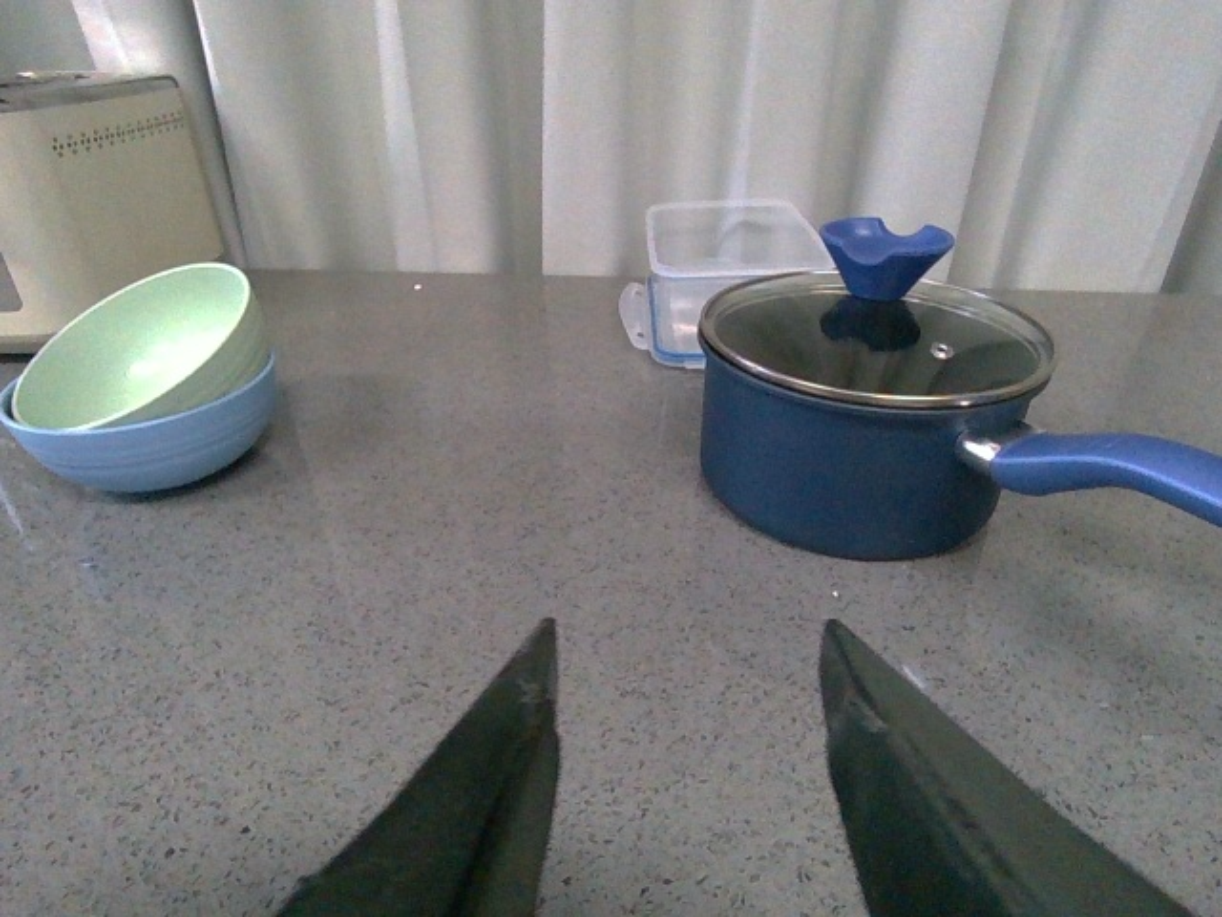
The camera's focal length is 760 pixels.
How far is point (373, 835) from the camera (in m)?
0.063
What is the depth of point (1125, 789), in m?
0.248
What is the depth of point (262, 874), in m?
0.227
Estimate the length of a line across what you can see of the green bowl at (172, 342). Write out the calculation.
Physical span ≈ 13.5 cm
Edge pixels: (14, 394), (261, 312)
Apparent span = √((261 − 14)² + (394 − 312)²) = 260 px
